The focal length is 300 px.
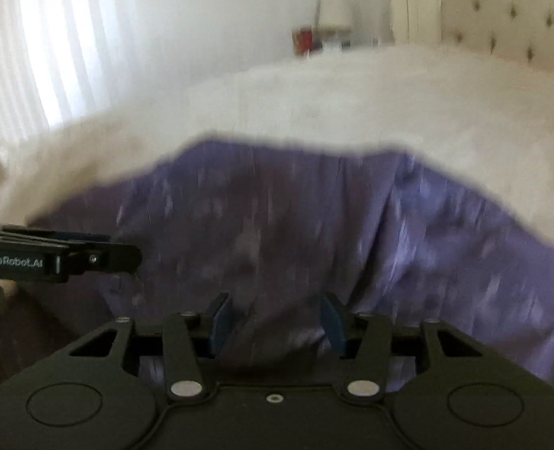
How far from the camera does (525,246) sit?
6.78 inches

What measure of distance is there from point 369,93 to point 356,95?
0.030 m

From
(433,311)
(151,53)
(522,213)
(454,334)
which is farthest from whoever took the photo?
(151,53)

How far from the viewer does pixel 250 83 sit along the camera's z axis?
2.096 feet

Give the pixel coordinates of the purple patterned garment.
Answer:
[293, 225]

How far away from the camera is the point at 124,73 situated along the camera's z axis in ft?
3.596

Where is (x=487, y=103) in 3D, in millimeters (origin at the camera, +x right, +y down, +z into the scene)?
(421, -249, 455)

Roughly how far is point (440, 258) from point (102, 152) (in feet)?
1.615

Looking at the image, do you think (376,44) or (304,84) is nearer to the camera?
(304,84)

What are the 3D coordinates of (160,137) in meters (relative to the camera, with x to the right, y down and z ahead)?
(-0.184, -0.140, 0.436)

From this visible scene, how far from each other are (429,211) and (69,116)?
1.448 m

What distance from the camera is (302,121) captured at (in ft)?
1.369

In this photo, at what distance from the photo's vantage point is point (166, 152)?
385 millimetres

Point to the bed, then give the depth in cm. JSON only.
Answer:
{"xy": [414, 100], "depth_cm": 47.5}

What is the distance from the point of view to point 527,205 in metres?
0.222

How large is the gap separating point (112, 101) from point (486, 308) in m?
1.459

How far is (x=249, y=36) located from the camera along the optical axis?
50.57 inches

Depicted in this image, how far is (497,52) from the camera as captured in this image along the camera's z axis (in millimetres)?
724

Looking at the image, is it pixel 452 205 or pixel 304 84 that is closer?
pixel 452 205
